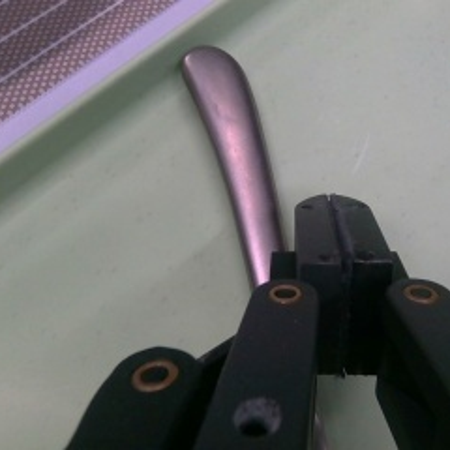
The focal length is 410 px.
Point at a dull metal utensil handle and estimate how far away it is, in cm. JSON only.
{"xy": [237, 141], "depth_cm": 11.6}
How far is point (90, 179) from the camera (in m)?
0.115
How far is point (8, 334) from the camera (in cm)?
10.1
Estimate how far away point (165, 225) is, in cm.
11.3
